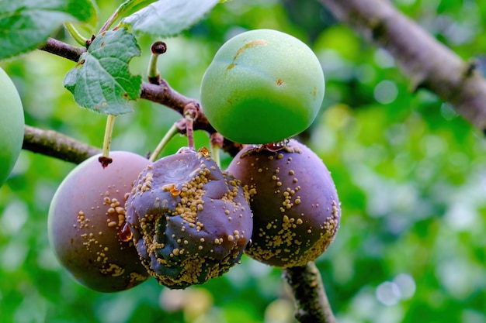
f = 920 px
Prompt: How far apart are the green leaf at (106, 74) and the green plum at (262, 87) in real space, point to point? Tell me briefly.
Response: It's about 0.047 m.

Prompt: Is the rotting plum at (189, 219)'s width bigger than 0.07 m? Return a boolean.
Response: false

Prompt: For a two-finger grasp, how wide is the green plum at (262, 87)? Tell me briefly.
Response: Somewhere near 0.038 m.

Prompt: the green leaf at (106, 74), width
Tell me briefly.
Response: Looks like 0.026 m.

